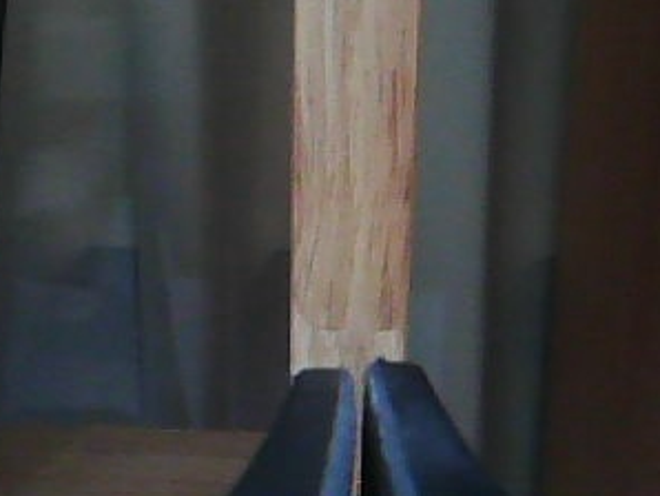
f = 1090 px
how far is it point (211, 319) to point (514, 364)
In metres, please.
roughly 0.194 m
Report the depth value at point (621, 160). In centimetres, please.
roughly 56.0 cm
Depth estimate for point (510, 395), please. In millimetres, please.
roughly 691 mm
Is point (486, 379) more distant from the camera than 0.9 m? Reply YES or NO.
NO
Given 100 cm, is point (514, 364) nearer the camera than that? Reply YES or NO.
YES
